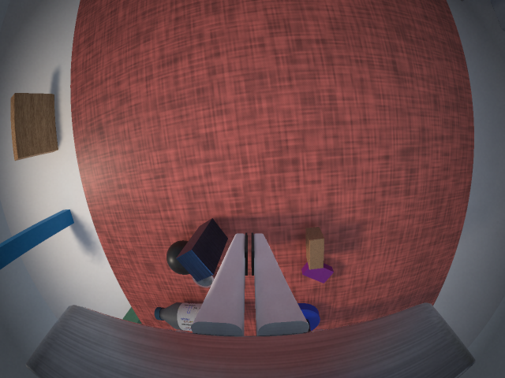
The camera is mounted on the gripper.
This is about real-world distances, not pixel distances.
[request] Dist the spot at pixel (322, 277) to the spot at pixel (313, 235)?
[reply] 9.4 centimetres
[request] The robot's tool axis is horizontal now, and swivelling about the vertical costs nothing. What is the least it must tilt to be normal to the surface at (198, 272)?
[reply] 90 degrees
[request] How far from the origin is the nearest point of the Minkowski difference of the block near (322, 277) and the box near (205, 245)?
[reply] 13.5 centimetres
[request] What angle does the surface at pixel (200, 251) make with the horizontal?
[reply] 90 degrees
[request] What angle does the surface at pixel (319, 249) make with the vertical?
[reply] 90 degrees
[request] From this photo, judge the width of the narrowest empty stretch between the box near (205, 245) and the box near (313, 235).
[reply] 12.2 centimetres
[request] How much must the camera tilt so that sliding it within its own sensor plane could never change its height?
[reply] 16 degrees
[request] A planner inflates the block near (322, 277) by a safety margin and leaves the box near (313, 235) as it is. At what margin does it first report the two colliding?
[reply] 0.4 centimetres
